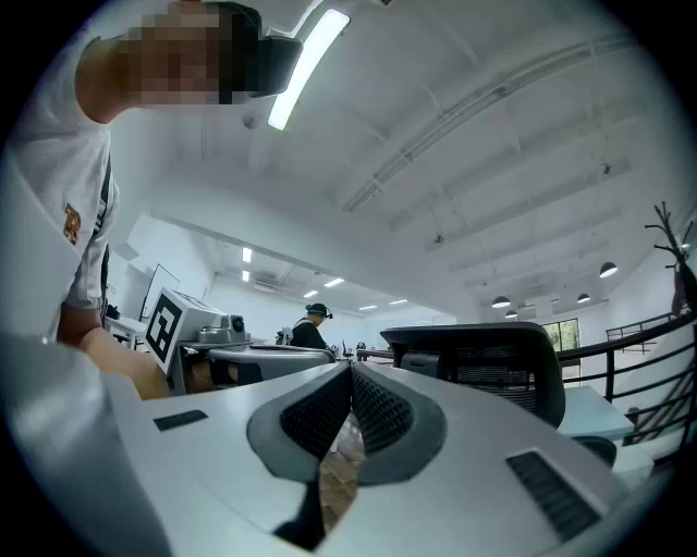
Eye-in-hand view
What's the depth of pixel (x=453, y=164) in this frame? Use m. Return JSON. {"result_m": 2.50}
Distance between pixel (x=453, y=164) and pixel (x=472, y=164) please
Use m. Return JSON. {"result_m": 0.40}
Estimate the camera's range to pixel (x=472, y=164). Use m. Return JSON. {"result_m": 2.39}
